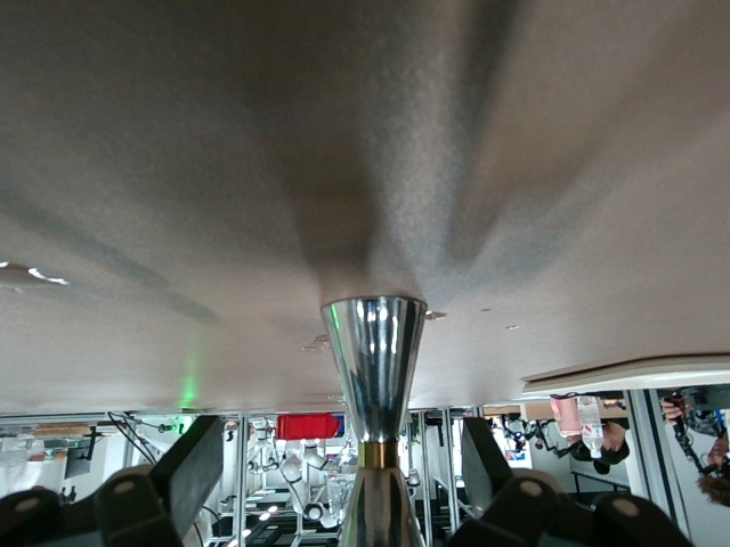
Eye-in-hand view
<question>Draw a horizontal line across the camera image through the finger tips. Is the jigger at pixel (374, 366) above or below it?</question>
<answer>above</answer>
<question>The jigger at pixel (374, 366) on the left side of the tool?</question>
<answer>no</answer>
